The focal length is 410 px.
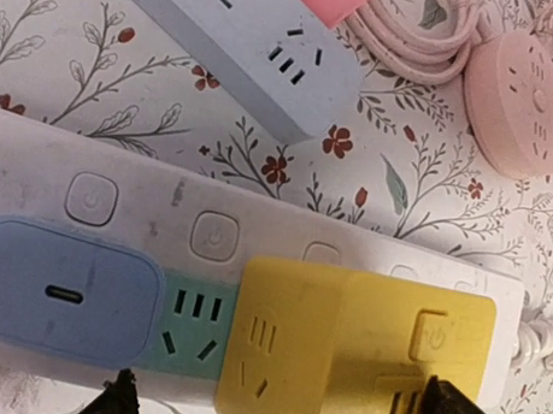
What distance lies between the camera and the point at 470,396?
0.329ft

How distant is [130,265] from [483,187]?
0.711 feet

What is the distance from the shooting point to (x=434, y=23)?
22.8 centimetres

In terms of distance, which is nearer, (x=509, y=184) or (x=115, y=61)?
(x=115, y=61)

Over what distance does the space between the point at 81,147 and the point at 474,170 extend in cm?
21.8

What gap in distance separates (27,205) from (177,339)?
6.3 centimetres

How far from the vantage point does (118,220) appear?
120 mm

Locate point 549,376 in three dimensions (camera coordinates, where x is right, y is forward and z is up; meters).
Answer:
(0.230, 0.274, -0.144)

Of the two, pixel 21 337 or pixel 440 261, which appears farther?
pixel 440 261

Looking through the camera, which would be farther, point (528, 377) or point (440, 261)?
point (528, 377)

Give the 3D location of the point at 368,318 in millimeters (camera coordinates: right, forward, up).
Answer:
(20, 86, -24)

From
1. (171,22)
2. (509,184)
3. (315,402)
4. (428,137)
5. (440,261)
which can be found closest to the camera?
(315,402)

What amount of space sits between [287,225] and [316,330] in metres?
0.060

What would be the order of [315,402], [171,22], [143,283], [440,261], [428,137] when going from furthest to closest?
[428,137] → [440,261] → [171,22] → [143,283] → [315,402]

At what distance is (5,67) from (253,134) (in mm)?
108

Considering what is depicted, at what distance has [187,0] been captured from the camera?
0.443ft

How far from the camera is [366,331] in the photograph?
85 mm

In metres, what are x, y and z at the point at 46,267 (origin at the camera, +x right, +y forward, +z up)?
(-0.062, 0.099, -0.017)

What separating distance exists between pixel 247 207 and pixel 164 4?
0.273 ft

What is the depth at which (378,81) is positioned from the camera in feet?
0.672

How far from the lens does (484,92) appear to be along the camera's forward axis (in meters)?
0.217

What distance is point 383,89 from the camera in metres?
0.205

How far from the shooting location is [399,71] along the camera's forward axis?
0.673 feet
